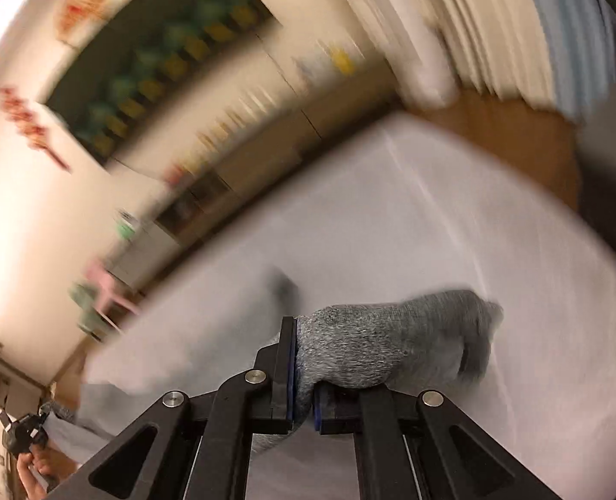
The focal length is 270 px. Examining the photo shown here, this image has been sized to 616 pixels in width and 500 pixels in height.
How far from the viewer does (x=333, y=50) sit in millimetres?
1254

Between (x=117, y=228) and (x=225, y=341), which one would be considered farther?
(x=117, y=228)

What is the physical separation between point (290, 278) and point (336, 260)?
6.4cm

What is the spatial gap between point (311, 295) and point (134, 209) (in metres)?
1.784

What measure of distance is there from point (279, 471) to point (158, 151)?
1761mm

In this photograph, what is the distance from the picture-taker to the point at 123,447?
0.040 metres

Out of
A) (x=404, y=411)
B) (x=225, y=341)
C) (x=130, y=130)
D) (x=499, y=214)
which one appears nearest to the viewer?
(x=404, y=411)

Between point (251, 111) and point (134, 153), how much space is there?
805mm

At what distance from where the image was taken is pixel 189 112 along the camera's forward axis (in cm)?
135.2

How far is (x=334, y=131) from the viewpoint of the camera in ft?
4.552

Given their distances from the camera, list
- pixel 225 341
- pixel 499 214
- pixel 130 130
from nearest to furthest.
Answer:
pixel 499 214 → pixel 225 341 → pixel 130 130

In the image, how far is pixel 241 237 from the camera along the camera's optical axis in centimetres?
45.8

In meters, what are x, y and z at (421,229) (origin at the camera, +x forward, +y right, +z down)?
(0.267, 0.123, -0.022)

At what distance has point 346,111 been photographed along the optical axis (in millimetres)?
1332

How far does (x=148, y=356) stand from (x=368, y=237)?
0.421 metres

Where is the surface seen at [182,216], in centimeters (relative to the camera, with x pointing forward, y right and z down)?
(156.2, -81.0, -21.9)

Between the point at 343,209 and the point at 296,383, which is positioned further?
the point at 343,209

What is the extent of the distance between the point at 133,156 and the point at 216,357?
164.8cm

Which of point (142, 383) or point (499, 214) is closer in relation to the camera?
point (499, 214)

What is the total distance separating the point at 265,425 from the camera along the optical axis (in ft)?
0.202

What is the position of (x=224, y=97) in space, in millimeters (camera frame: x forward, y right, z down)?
(1370, -504, -941)

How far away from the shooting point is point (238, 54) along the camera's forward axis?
4.050 feet

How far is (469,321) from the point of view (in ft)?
0.340
